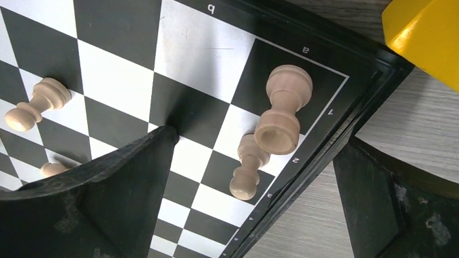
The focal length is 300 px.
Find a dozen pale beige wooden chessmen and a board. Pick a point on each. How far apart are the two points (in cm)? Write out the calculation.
Dozen pale beige wooden chessmen: at (289, 82), depth ≈ 11.2 cm
Board: at (103, 15), depth ≈ 11.9 cm
Gap in the image plane ≈ 8.0 cm
Depth gap = 11.9 - 11.2 = 0.7 cm
Total distance = √(gap in the image plane² + depth gap²) = √(8.0² + 0.7²) = 8.0 cm
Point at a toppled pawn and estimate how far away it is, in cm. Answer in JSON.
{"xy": [51, 94], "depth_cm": 14.7}
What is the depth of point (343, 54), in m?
0.108
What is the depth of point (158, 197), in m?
0.128
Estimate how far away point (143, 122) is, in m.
0.155
